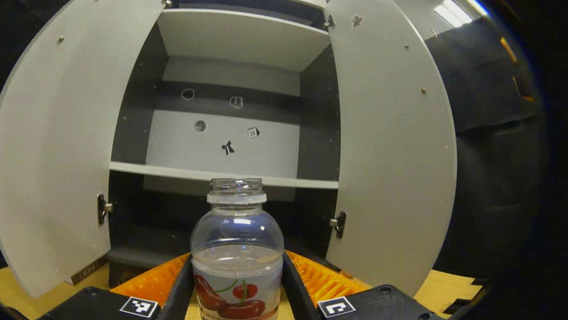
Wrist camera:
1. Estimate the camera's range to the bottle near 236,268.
That's 8.9 cm.
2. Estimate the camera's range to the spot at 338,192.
That's 40.1 cm.
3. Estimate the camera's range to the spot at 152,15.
That's 26.7 cm.
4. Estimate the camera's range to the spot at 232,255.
That's 9.2 cm.
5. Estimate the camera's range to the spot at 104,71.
That's 17.8 cm.
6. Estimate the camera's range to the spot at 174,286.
That's 7.6 cm.
